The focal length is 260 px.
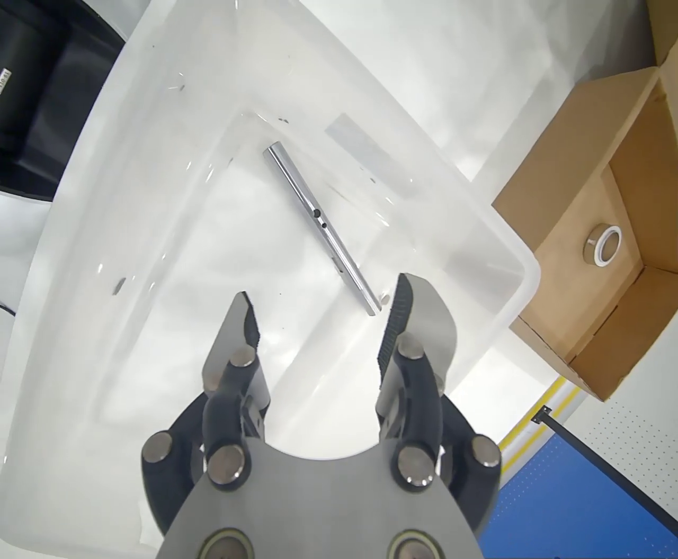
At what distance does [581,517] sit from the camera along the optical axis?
1.24 m

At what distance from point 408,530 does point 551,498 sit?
2.29 metres

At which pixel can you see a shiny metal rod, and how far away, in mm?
[321,222], 199 mm

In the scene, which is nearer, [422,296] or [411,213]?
[422,296]

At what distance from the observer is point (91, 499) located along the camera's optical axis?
0.746ft

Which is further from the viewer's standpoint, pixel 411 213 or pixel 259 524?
pixel 411 213

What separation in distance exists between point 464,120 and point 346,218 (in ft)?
0.45

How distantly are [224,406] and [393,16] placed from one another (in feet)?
0.84

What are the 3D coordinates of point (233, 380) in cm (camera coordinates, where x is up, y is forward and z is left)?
(-3.0, 7.9, 2.9)

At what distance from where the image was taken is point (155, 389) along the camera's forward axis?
0.702 feet

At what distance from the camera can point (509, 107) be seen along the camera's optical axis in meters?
0.21

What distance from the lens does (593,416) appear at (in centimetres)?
147.0

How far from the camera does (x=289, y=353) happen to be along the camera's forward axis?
238mm

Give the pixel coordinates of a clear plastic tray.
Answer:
(525, 264)

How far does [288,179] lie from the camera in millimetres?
185

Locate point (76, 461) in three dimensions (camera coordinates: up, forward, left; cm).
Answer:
(-15.6, 21.0, 21.7)

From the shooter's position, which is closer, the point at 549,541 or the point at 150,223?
the point at 150,223

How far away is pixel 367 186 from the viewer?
20.3 cm

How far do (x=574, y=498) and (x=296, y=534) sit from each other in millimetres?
2258
